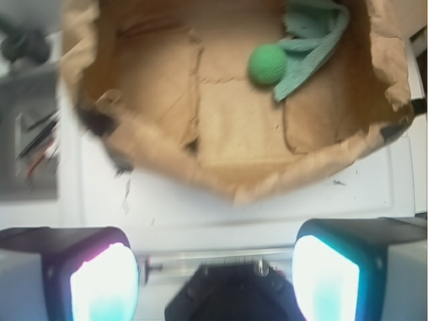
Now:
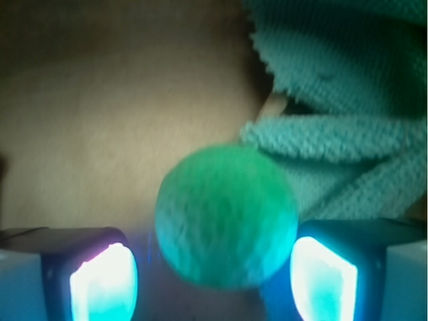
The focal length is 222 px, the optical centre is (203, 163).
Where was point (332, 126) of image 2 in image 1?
[300, 42]
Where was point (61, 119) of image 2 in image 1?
[219, 38]
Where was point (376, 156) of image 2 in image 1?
[310, 49]
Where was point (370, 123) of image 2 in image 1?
[310, 41]
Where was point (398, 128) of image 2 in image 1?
[316, 41]
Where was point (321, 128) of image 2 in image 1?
[297, 42]
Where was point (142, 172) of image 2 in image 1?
[242, 57]
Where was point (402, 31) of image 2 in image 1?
[325, 14]
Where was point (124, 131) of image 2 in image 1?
[238, 44]
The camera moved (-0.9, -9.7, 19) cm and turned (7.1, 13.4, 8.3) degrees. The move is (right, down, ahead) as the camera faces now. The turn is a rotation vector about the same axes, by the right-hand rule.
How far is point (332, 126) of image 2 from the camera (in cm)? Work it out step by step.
Match in image 1: (300, 42)
Lens distortion: too large to triangulate
Depth ~ 6.4 cm
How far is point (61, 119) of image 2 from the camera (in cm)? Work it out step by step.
Match in image 1: (219, 38)
Lens distortion: too large to triangulate
Depth ~ 8.0 cm
